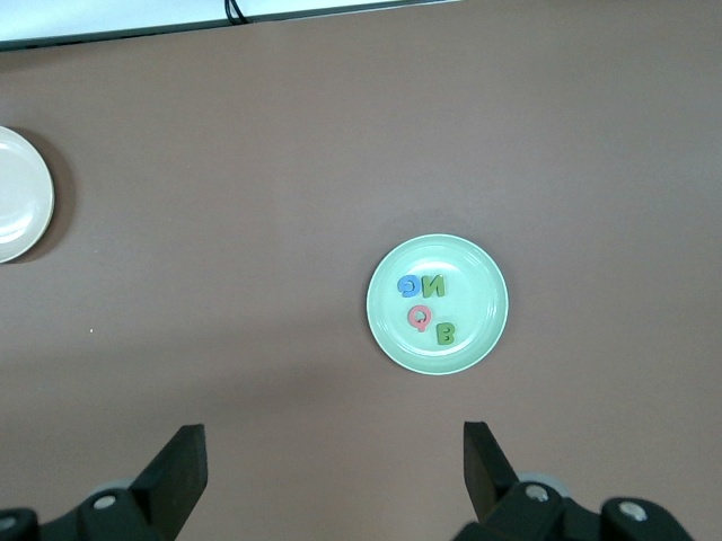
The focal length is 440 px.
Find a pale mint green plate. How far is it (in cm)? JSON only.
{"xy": [437, 301], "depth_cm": 62.7}
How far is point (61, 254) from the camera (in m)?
0.63
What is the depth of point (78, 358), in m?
0.64
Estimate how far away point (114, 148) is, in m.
0.62
